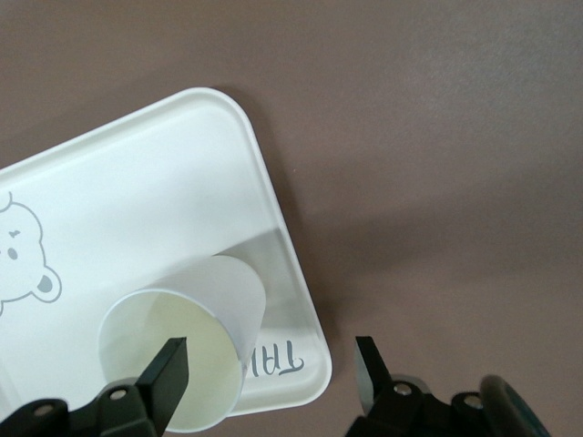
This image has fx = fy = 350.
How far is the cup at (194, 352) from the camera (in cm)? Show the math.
Real size ≈ 7.1 cm
Edge pixels: (160, 280), (224, 417)
Apparent size = √((224 - 160)² + (417 - 280)²) = 151 px
Depth = focal length × real size / apparent size = 350 × 7.1 / 151 = 16.5 cm
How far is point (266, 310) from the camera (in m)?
0.241
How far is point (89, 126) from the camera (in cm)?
24.1
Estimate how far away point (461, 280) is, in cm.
21.9
